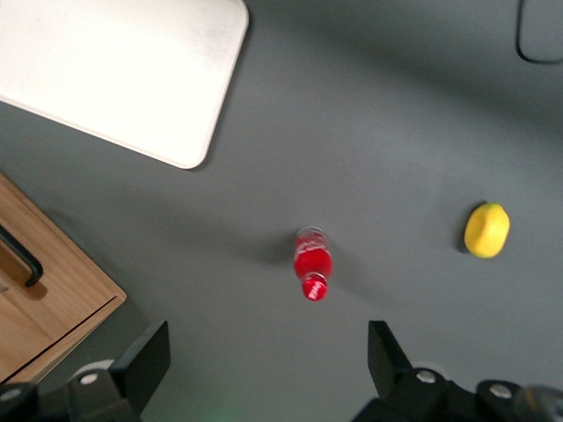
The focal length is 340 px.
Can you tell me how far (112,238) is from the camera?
0.59 m

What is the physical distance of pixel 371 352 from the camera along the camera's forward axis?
0.14 metres

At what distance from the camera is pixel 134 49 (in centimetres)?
52.0

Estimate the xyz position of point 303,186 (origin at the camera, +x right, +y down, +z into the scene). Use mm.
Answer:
(28, -40, 552)

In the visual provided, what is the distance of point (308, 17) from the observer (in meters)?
0.50

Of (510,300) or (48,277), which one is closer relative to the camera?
(48,277)

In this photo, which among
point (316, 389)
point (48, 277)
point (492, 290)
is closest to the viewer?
point (48, 277)

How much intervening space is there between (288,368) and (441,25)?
0.62 meters

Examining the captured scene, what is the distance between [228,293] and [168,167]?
0.24m

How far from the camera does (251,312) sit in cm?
60.4

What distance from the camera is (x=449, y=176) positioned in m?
0.54

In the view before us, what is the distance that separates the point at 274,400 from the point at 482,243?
46.5 centimetres

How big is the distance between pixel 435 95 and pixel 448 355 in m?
0.45

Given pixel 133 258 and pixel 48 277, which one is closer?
pixel 48 277

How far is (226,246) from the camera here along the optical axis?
58.0 cm

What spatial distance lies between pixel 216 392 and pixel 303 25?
65.9 cm

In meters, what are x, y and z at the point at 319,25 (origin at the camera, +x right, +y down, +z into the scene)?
(0.051, -0.276, 0.500)

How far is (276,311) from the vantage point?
60.1 cm

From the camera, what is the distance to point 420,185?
543 millimetres

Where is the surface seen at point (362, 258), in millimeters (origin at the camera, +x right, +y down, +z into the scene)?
(130, 79, 573)

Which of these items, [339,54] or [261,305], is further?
[261,305]

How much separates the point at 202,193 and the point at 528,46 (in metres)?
0.54

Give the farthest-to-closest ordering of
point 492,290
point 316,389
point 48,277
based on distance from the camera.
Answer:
point 316,389, point 492,290, point 48,277
